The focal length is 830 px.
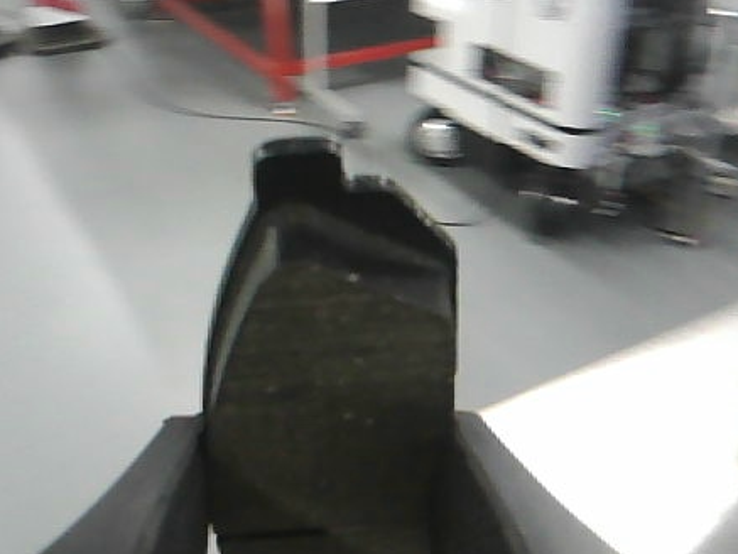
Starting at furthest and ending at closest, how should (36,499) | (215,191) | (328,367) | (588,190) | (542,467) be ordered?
1. (215,191)
2. (588,190)
3. (36,499)
4. (542,467)
5. (328,367)

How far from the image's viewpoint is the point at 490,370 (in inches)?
71.10

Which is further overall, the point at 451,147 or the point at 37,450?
the point at 451,147

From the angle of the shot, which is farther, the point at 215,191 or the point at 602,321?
the point at 215,191

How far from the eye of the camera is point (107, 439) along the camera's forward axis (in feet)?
5.200

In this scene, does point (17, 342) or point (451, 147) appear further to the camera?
point (451, 147)

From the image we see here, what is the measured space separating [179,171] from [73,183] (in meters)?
0.322

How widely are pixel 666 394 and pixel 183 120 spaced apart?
2605 millimetres

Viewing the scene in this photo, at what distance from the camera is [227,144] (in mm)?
2751

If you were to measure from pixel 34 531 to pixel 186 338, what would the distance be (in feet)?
1.859

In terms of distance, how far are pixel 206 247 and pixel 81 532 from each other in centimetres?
214.8

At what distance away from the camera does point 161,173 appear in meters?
2.566

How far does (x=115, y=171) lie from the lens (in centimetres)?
257.2

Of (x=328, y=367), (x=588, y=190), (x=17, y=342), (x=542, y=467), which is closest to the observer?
(x=328, y=367)

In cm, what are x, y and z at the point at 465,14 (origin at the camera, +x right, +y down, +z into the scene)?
(26.3, -72.5, 230.8)

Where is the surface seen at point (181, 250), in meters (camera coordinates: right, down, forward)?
(-0.496, -0.070, 2.176)

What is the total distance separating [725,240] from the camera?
90.24 inches

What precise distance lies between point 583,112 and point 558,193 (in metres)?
0.247

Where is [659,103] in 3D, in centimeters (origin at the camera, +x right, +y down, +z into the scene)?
(75.4, -45.3, 222.5)

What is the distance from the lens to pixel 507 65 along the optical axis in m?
2.236

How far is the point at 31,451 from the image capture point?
1.554 metres

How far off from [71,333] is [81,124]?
1254 mm

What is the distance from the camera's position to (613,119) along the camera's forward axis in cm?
216.8
